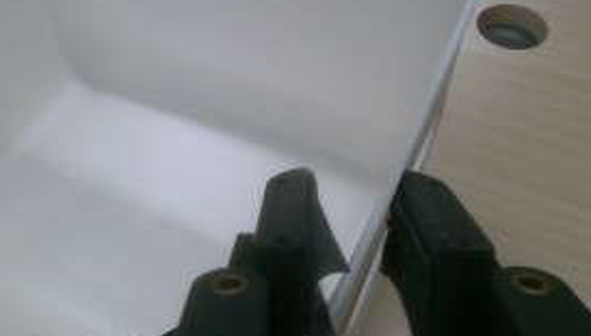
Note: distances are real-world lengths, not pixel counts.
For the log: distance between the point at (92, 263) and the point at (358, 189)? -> ~14.4 centimeters
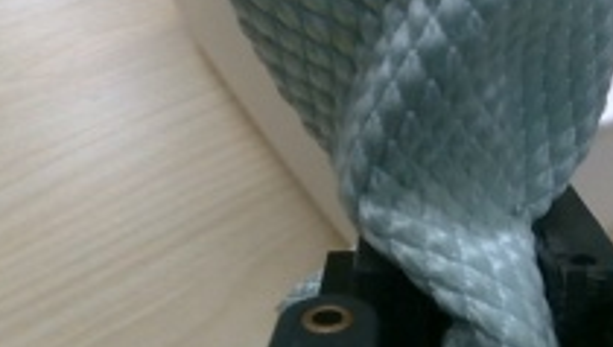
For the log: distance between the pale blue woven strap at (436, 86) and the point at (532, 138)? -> ~1.6 centimeters
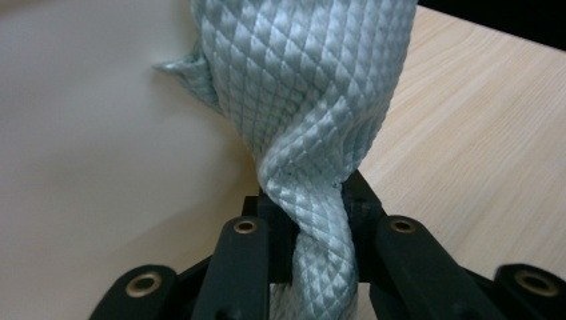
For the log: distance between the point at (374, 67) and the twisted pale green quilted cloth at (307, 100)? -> ~1.7 centimeters
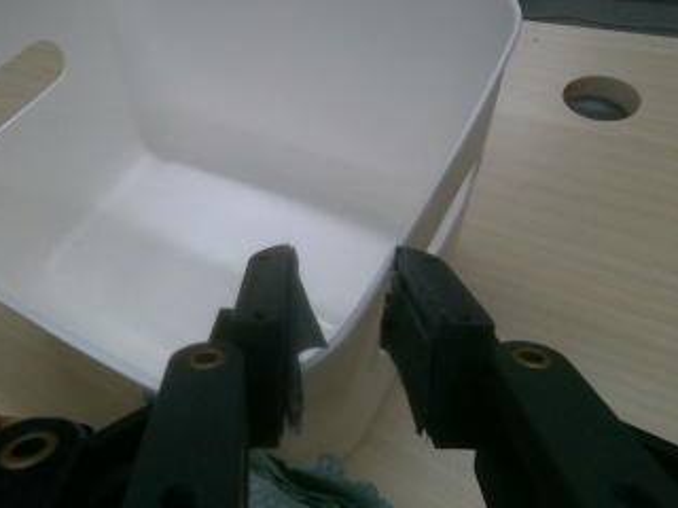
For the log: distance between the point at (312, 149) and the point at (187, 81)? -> ~9.4 centimeters
